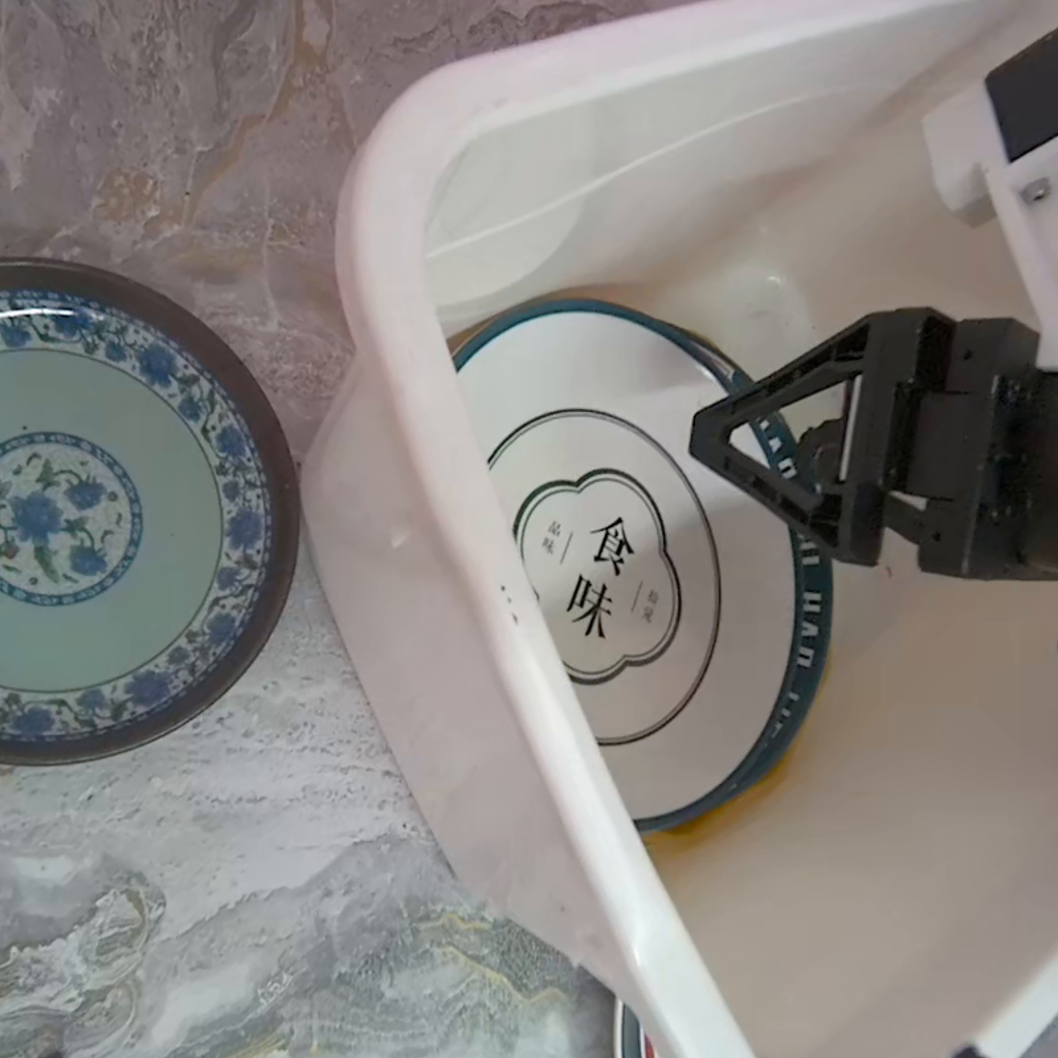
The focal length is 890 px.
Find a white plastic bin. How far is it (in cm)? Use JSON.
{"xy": [771, 939], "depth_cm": 25.9}
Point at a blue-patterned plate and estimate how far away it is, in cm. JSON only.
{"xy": [29, 487], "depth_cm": 29.3}
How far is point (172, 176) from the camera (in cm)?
32.8
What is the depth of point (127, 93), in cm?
32.4
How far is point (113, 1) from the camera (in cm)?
32.6
